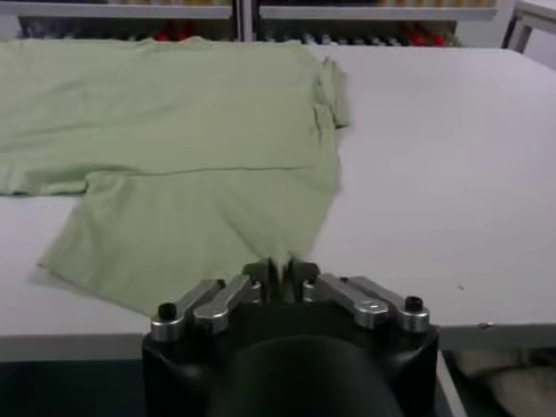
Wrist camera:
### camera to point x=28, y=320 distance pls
207 millimetres

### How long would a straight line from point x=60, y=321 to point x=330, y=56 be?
507 millimetres

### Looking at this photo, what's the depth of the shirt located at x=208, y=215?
279 millimetres

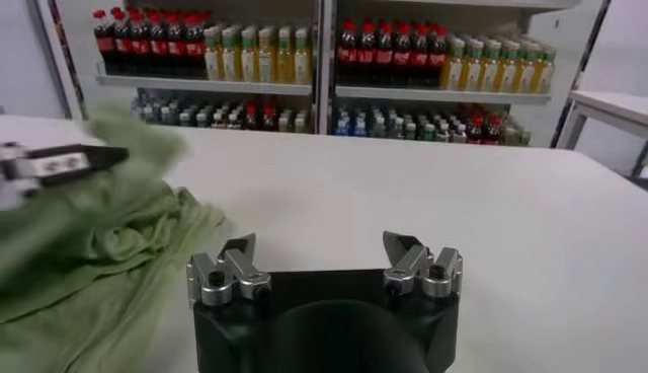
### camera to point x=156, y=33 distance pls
1302 millimetres

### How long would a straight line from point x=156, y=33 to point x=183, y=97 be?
354 millimetres

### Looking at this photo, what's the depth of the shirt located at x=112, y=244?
302 millimetres

